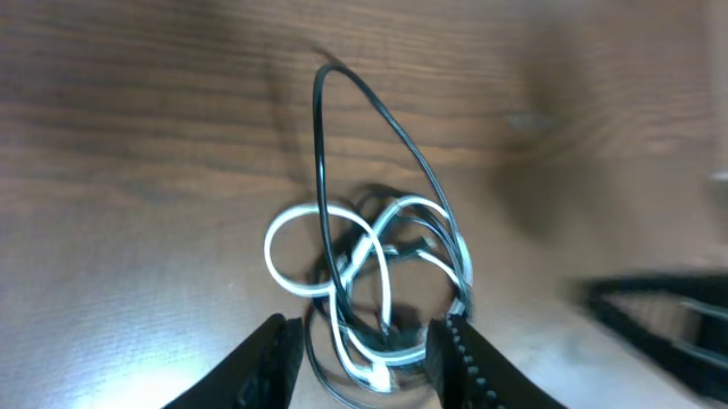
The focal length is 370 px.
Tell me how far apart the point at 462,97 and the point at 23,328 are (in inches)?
12.63

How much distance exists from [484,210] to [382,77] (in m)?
0.145

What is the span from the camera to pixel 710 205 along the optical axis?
0.590 m

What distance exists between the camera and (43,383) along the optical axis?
0.174m

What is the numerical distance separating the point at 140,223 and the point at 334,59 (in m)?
0.161

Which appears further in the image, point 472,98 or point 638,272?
point 638,272

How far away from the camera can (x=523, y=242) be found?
0.353 m

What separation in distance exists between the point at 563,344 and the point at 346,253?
0.276m

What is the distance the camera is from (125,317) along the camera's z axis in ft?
0.626

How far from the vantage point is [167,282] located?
0.201 meters

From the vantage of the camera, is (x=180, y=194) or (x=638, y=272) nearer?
(x=180, y=194)

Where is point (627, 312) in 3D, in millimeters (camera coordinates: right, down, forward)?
(140, 58, 197)

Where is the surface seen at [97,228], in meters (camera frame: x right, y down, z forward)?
(-0.137, 0.012, 0.186)

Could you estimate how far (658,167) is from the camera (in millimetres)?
502

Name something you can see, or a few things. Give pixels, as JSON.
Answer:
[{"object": "white cable", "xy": [270, 239]}]

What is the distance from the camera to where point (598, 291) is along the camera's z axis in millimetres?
203

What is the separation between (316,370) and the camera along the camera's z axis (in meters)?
0.241
